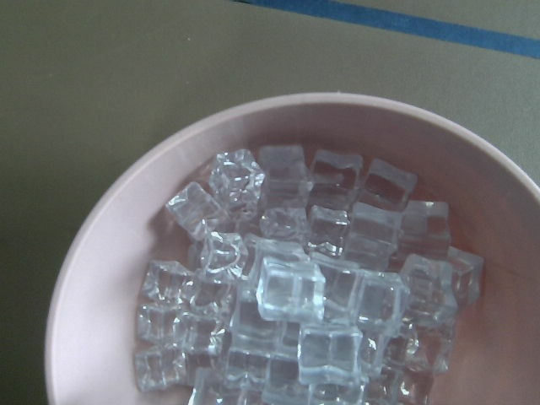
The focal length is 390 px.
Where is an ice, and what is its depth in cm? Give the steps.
Pixel: (197, 213)
Edge pixels: (180, 192), (212, 229)
Apparent size = sqrt((212 - 180)**2 + (229 - 192)**2) = 49 px
Physical size ~ 2.3 cm
Distance = focal length * physical size / apparent size = 390 * 2.3 / 49 = 18.3 cm
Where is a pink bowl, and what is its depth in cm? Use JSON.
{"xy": [492, 197], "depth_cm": 15.3}
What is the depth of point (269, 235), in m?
0.18
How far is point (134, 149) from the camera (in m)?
0.23
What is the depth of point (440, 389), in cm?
19.0
